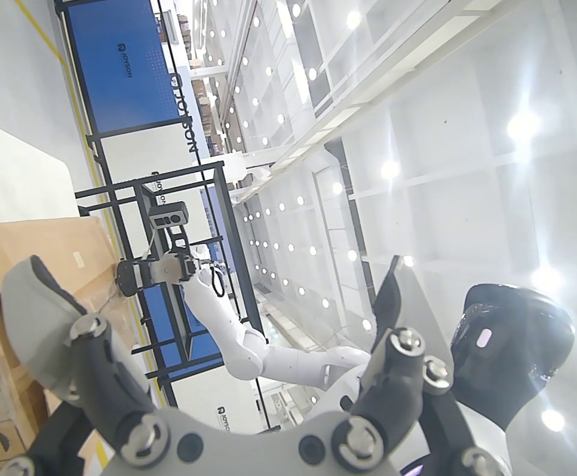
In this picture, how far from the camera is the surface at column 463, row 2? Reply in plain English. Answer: The surface at column 463, row 2 sits 130.2 inches from the camera.
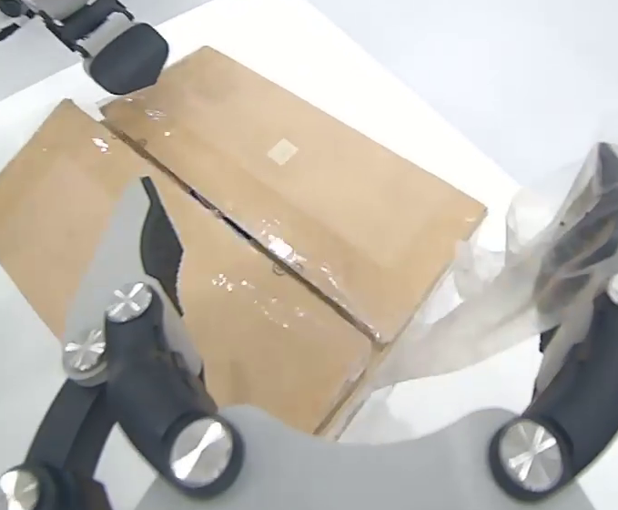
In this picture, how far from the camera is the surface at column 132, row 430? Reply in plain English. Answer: The surface at column 132, row 430 sits 3.0 inches from the camera.
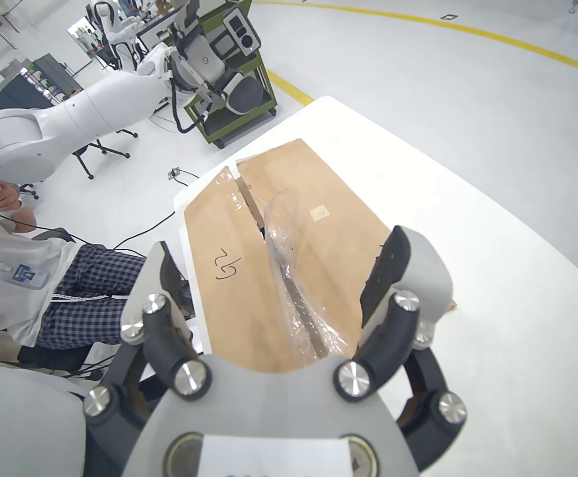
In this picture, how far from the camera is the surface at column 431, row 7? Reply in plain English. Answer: The surface at column 431, row 7 sits 76.6 inches from the camera.
